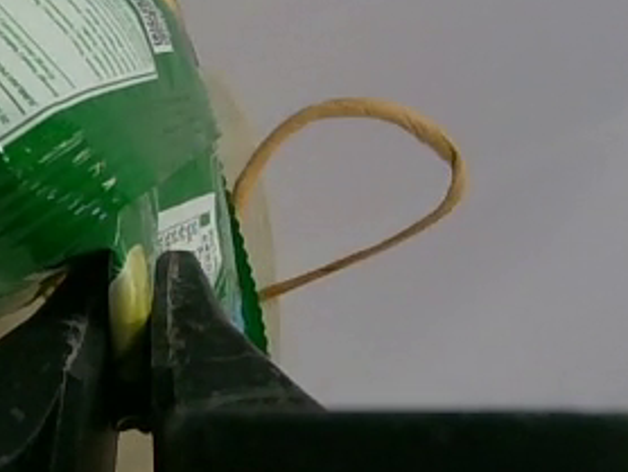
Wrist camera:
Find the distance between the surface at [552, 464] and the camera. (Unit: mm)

The depth is 35 mm.

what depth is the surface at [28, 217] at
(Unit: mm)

It's 97 mm away.

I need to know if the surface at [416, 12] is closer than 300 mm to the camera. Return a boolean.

false

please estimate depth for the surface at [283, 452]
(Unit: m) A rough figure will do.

I'd estimate 0.03 m.

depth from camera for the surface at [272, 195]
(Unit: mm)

Somewhere near 680 mm.

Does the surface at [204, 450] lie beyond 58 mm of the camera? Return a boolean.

false

